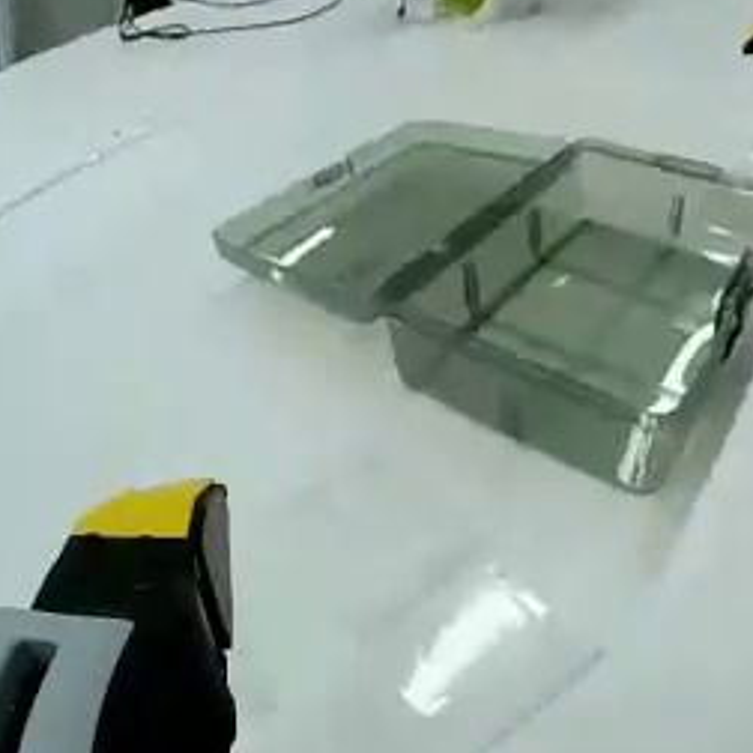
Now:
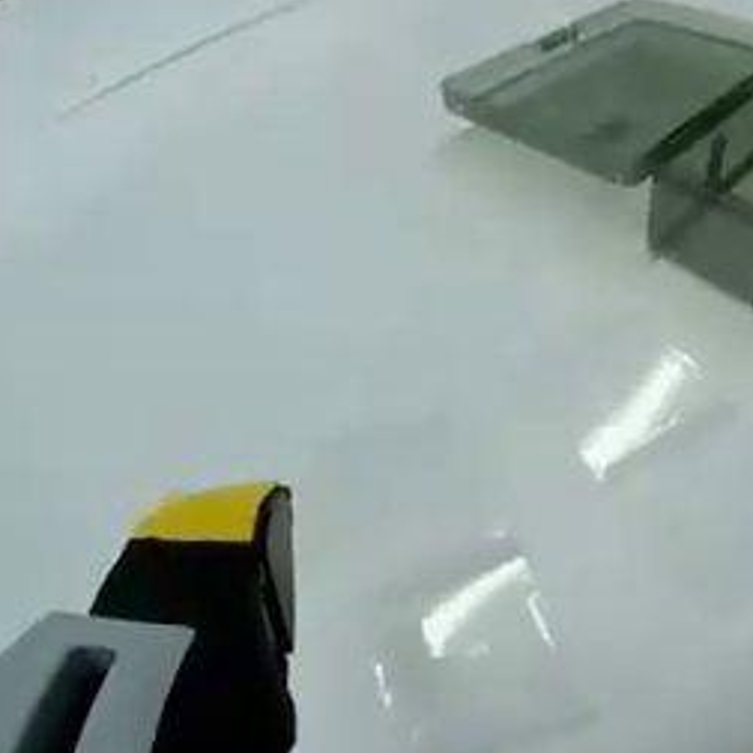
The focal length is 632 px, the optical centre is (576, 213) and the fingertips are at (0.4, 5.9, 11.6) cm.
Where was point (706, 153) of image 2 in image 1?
[457, 283]
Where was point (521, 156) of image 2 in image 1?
[285, 301]
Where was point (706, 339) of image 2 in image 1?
[465, 470]
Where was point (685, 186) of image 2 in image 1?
[436, 320]
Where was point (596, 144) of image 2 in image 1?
[343, 286]
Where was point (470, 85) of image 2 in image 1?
[240, 232]
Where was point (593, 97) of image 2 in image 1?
[355, 233]
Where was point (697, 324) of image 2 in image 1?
[454, 456]
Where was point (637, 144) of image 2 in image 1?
[372, 284]
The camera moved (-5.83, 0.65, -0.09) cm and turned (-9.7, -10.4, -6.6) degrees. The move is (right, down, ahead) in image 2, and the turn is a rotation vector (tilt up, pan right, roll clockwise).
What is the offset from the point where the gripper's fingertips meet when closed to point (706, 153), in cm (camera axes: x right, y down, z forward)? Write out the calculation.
Match in image 1: (457, 283)
Lens distortion: small
Without the rotation = (457, 283) rotated by (9.7, 10.4, 6.6) degrees = (572, 168)
Parallax in x = 572 - 706 = -134 px
Pixels from centre = 572 - 576 = -4 px
Depth = (focal length · move right - pixels from centre · move ahead) / parallax = (632 · (-5.83) - (-4) · (-0.09)) / (-134) = (-3684.56 - 0.36) / (-134) = -3684.92 / (-134) = 27.5 cm
Right of the camera = (x - centre x) · depth / focal length = (706 - 576) · 27.5 / 632 = 5.7 cm
Down from the camera = (y - centre y) · depth / focal length = (153 - 213) · 27.5 / 632 = -2.6 cm
Offset = (right, down, depth) - fingertips = (5.7, -2.6, 27.5) - (0.4, 5.9, 11.6) = (5.3, -8.5, 15.9) cm
If I closed now, would that point be between the fingertips? no
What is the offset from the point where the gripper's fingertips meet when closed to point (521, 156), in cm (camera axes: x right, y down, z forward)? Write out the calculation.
Match in image 1: (285, 301)
Lens distortion: too large to triangulate
Estimated depth ≈ 30.6 cm
Right of the camera = (x - centre x) · depth / focal length = (521 - 576) · 30.6 / 632 = -2.7 cm
Down from the camera = (y - centre y) · depth / focal length = (156 - 213) · 30.6 / 632 = -2.8 cm
Offset = (right, down, depth) - fingertips = (-2.7, -2.8, 30.6) - (0.4, 5.9, 11.6) = (-3.1, -8.7, 19.0) cm
If I closed now, would that point be between the fingertips? no
